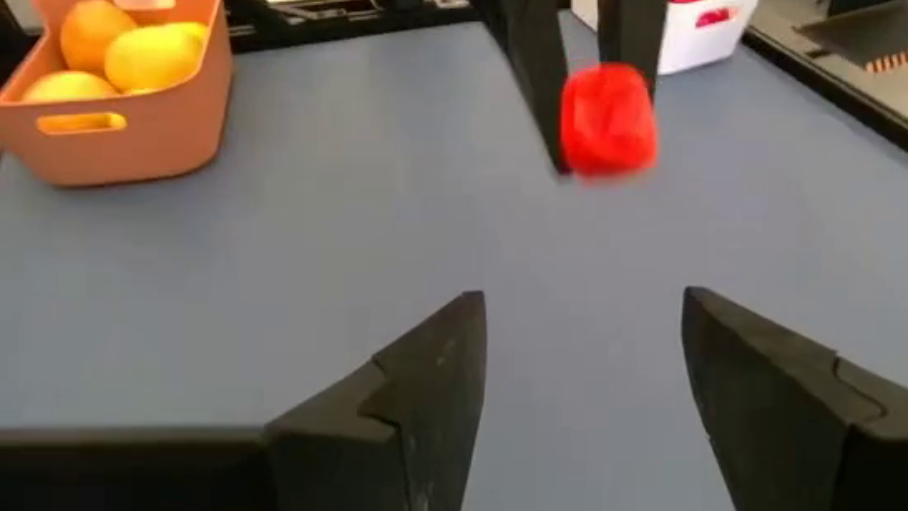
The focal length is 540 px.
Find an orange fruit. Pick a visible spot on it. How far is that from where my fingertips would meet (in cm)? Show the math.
Where the fingertips would meet: at (581, 318), depth ≈ 10.9 cm
Orange fruit: at (95, 22), depth ≈ 43.5 cm
Ahead = object depth - fingertip depth = 43.5 - 10.9 = 32.6 cm
Right of the fingertips ≈ -36.3 cm
Down from the fingertips ≈ -18.4 cm
Distance = √(ahead² + right² + down²) = √(32.6² + (-36.3)² + (-18.4)²) = 52.1 cm
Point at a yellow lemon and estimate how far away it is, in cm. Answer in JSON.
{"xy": [73, 85], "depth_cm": 38.6}
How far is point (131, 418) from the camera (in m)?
0.28
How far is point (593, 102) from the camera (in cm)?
12.3
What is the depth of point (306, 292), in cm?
34.3
